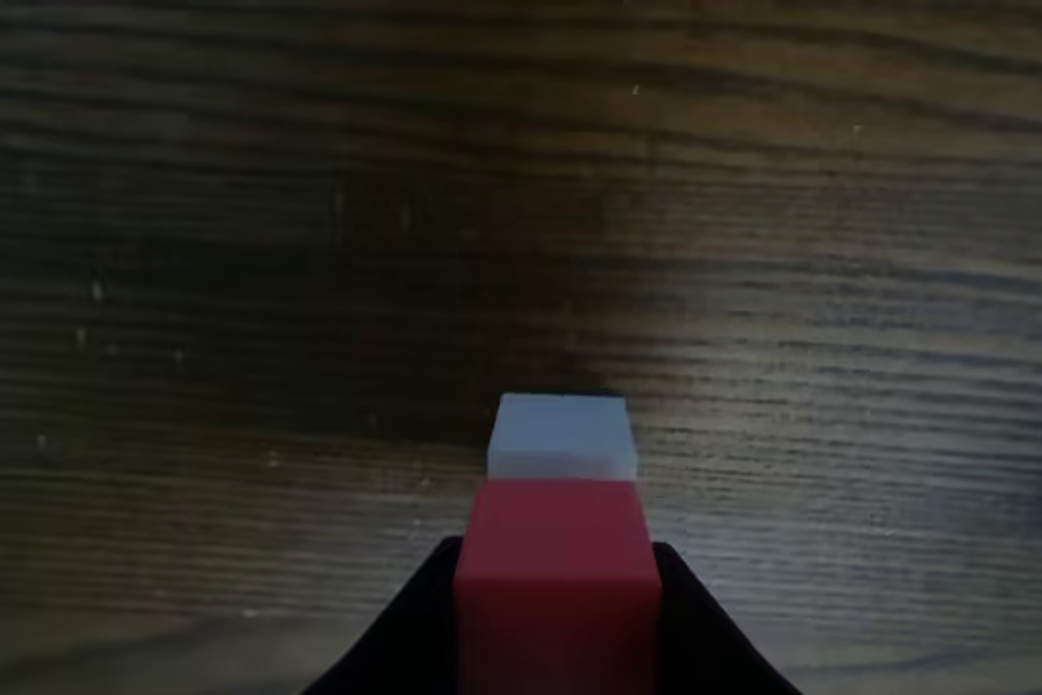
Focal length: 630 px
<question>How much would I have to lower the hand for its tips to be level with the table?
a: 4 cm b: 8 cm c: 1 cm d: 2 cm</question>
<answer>a: 4 cm</answer>
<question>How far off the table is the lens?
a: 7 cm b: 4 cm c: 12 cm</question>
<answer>c: 12 cm</answer>
